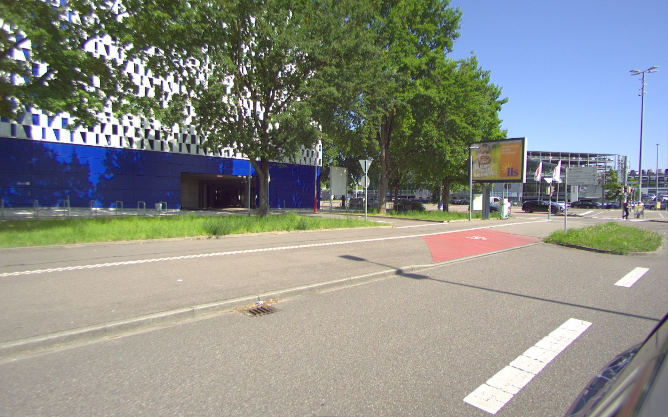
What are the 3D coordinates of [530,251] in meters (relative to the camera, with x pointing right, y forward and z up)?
(6.37, 10.97, -1.44)

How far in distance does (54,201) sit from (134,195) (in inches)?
186

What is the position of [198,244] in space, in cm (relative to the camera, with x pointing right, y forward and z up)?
(-367, 969, -107)

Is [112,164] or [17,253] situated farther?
[112,164]

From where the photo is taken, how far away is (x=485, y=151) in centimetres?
2396

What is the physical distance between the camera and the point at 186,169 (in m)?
28.6

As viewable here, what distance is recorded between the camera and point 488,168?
78.1 feet

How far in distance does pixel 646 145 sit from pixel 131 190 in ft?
154

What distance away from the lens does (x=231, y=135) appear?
17.3 m

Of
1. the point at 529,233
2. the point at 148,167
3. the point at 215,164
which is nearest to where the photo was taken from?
the point at 529,233

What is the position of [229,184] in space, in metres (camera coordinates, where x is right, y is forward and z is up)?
(-11.94, 41.30, 2.28)

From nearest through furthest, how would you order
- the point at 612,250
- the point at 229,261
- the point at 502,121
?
the point at 229,261 < the point at 612,250 < the point at 502,121

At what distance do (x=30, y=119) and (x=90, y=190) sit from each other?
205 inches

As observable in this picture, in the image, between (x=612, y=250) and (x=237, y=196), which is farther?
(x=237, y=196)

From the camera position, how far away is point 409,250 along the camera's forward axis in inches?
403

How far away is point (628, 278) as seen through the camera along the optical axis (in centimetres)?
701

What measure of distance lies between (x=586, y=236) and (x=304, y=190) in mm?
27750

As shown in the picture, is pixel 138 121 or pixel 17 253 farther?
pixel 138 121

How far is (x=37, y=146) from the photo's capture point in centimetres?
2181

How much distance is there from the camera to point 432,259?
362 inches

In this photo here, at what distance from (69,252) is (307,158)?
30624mm

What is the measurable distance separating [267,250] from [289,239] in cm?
216

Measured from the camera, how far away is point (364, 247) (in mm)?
10368
